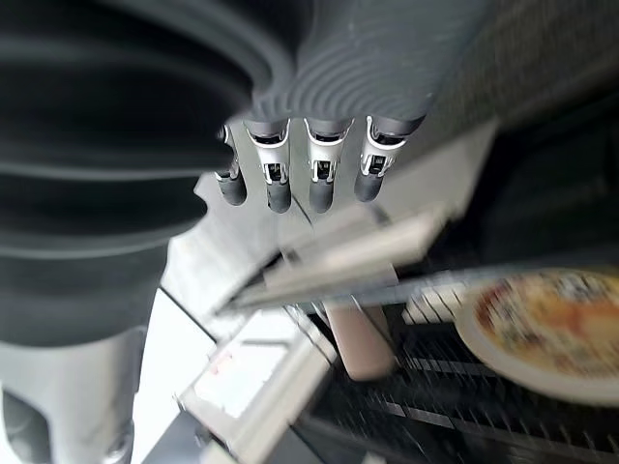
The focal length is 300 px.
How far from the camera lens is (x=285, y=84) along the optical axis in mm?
72

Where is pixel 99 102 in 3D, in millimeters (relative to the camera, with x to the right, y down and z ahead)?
(-28, -21, 44)

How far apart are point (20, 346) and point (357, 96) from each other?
0.09 m

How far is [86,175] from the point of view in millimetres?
44

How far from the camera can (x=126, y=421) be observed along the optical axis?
0.10m

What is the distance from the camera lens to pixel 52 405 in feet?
0.24

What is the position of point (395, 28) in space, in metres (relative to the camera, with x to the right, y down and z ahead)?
(0.020, -0.044, 0.061)

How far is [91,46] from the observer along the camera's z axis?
0.133ft

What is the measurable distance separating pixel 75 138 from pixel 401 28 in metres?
0.06

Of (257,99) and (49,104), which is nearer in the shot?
(49,104)

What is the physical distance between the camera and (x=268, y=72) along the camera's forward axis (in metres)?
0.06

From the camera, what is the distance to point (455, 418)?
1.262 ft

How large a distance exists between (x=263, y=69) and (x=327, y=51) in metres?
0.01

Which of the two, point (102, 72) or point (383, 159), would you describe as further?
point (383, 159)

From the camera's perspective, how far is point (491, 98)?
58.7 centimetres

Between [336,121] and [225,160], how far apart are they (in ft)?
0.16

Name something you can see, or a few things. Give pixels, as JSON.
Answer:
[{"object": "plate", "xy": [542, 330]}]

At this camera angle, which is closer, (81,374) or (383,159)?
(81,374)
